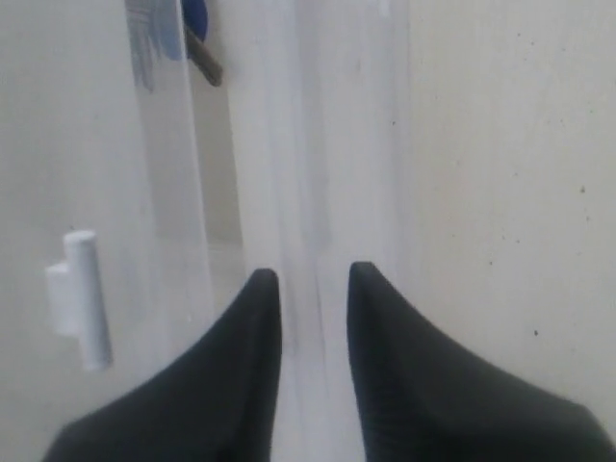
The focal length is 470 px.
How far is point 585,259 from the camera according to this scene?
206 mm

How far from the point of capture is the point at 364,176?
0.821ft

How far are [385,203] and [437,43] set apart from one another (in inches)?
3.21

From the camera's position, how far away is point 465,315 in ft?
0.781

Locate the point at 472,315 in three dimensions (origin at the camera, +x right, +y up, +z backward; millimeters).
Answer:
(82, -52, -236)

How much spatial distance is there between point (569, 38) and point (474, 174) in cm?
6.7

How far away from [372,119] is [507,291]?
0.107 meters

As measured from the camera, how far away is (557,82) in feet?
0.659

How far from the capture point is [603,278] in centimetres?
20.3

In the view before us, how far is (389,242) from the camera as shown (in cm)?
25.2

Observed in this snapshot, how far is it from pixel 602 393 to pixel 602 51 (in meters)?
0.146

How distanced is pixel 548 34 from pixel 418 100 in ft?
0.197

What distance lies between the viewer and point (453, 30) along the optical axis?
220 millimetres

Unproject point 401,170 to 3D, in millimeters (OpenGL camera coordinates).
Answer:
(49, 20, -243)

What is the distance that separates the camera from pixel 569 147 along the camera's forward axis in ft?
0.664

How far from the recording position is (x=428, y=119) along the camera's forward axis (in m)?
0.232

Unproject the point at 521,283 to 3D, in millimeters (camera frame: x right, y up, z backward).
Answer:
(100, -34, -221)

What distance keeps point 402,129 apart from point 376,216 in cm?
4.7
